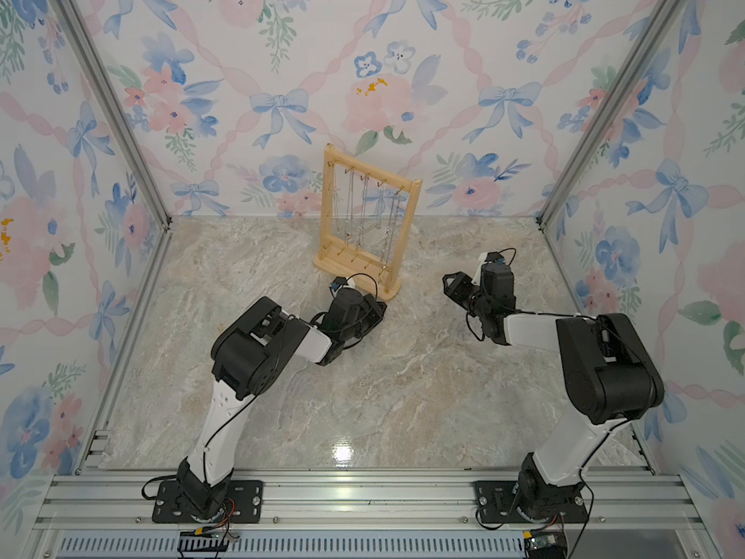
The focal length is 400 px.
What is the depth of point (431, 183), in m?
1.172
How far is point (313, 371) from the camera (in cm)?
92.8
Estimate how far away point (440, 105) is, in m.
0.983
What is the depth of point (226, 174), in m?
1.144
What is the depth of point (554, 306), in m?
1.039
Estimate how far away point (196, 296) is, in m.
1.054
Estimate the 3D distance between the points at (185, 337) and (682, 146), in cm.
114.5
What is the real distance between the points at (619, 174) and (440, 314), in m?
0.542
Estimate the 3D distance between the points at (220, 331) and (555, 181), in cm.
102.8
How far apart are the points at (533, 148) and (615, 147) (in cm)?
18.5
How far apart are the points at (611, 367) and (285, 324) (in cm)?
45.1
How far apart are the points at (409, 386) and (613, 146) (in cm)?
77.2
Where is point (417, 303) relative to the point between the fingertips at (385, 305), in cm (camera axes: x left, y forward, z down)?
-9.0, 3.4, -0.2
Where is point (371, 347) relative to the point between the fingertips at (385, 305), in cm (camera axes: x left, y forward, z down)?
3.8, -4.2, 9.6
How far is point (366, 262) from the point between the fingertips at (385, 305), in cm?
11.8
